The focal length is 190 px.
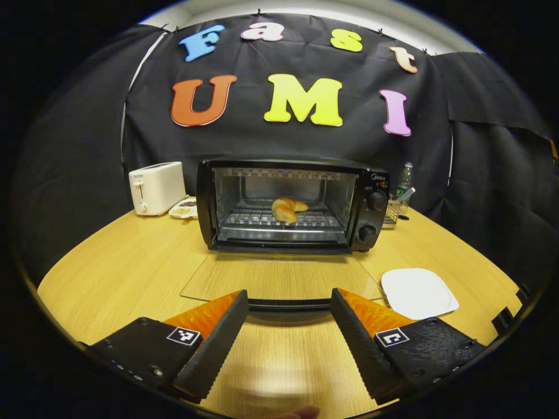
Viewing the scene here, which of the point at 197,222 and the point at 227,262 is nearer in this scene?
the point at 227,262

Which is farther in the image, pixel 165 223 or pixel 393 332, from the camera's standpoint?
pixel 165 223

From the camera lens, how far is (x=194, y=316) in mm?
92

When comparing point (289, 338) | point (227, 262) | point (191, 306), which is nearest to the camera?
point (289, 338)

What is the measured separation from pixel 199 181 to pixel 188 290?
0.20m

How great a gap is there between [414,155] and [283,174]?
0.84m

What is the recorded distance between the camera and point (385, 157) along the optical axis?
0.74 metres

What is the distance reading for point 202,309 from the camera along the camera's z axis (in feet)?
0.34

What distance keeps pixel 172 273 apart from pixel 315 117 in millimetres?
817

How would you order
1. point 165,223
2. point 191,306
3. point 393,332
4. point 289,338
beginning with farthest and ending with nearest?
point 165,223 > point 191,306 > point 289,338 > point 393,332

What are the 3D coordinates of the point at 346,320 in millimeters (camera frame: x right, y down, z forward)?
(43, 83, 96)

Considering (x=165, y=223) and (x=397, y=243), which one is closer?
(x=397, y=243)

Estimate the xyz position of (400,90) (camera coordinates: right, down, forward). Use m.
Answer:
(0.602, -0.710, 0.605)

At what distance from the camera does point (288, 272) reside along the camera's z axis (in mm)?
303

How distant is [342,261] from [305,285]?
0.10m

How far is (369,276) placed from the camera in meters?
0.28

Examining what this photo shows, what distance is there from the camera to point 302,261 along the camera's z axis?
332 mm

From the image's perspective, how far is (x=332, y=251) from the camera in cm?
33.4

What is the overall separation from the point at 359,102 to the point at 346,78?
0.547 feet

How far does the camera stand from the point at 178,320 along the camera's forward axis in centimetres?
8.4

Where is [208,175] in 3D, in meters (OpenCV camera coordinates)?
(-0.120, -0.065, 0.292)

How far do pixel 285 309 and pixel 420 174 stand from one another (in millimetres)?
976

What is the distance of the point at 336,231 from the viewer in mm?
363
